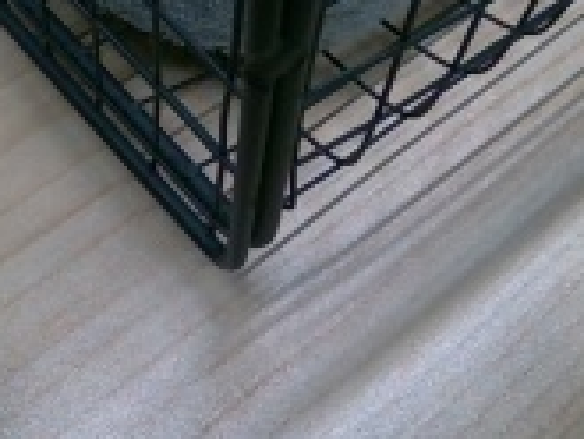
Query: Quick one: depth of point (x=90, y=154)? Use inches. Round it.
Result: About 5 in.
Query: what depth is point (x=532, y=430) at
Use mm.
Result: Maybe 104 mm.
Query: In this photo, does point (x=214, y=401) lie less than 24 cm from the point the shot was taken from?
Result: yes
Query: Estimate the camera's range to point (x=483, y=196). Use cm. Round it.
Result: Roughly 12 cm.
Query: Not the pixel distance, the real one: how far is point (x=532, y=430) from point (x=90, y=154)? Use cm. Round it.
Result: They're about 8 cm apart.
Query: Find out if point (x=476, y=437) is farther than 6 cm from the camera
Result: yes
